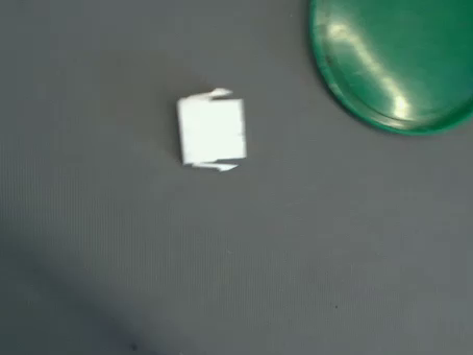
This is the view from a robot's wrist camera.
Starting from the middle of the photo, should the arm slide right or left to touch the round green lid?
Right.
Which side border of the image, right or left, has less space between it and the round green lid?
Right.
